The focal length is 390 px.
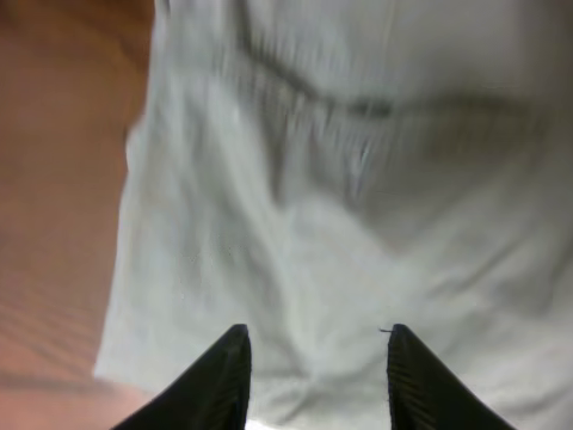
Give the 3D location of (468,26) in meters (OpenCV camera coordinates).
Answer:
(0.085, -0.088, 0.173)

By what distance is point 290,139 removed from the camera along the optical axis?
0.196 metres

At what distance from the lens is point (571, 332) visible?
0.175 meters

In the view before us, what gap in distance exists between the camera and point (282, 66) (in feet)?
0.636

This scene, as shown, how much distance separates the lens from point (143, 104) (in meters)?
0.212

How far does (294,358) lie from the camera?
0.207 meters

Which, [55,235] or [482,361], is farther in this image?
[55,235]

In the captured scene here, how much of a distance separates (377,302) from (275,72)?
0.418 feet

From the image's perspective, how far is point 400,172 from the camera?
7.32 inches

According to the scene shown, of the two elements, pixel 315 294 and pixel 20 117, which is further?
pixel 20 117

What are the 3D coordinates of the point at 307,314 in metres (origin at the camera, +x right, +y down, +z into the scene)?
(0.011, 0.052, 0.203)

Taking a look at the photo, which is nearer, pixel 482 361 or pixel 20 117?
pixel 482 361

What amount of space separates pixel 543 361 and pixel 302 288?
0.125 meters

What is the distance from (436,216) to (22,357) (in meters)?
0.252

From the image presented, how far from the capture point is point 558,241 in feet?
0.567

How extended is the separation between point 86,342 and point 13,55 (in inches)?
6.51

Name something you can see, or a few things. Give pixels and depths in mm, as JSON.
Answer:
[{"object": "wooden table", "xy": [24, 179], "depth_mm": 232}]

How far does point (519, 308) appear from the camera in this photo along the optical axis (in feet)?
0.588
